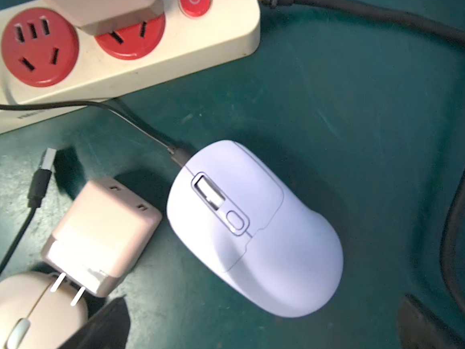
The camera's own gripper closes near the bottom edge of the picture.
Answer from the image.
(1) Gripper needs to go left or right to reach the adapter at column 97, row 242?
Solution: left
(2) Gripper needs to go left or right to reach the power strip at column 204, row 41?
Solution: left
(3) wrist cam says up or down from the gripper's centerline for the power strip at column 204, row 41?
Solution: up
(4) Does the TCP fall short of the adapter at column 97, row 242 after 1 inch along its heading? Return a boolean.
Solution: True
